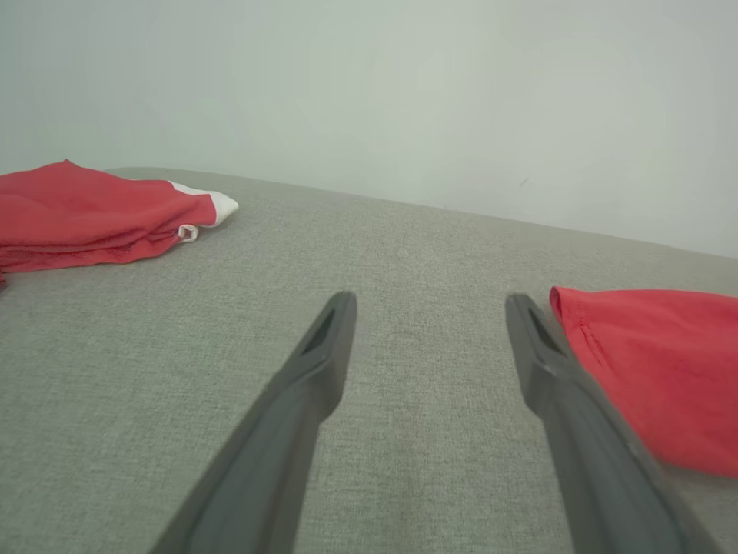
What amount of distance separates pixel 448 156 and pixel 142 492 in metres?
0.562

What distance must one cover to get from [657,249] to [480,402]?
1.287ft

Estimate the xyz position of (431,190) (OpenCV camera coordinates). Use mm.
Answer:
(107, -146, 625)

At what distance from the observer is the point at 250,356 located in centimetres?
22.4

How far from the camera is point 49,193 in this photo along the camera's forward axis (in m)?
0.311

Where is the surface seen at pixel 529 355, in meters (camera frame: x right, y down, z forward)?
(0.037, 0.018, 0.082)

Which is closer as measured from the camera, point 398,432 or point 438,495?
point 438,495

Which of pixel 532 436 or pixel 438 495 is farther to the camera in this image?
pixel 532 436

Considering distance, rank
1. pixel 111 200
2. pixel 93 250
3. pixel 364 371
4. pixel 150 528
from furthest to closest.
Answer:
pixel 111 200, pixel 93 250, pixel 364 371, pixel 150 528

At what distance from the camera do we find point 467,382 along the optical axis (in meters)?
0.218

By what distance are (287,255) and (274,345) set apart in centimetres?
9.8

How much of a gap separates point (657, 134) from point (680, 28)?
14.6 centimetres

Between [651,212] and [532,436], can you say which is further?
[651,212]

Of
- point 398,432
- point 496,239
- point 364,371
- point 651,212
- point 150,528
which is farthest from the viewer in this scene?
point 651,212

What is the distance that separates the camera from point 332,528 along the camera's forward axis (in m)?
0.157

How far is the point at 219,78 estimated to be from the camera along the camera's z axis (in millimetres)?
562

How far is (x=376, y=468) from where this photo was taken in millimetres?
177

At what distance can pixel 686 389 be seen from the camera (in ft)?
0.615

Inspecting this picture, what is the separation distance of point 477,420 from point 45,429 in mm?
213

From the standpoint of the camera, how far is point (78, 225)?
27.8 cm

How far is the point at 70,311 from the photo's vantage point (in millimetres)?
245

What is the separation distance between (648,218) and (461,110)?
0.401 m

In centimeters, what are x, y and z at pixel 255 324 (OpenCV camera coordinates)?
(-7.0, 3.0, 24.4)
